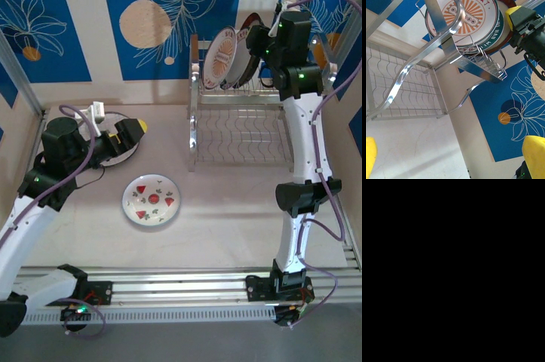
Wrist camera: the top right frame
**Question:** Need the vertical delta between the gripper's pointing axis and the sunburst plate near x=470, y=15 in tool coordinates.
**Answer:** Should be 80 mm up.

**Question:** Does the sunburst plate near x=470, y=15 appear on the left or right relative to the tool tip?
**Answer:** right

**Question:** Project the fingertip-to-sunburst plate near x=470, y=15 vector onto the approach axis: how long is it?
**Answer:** Something like 336 mm.

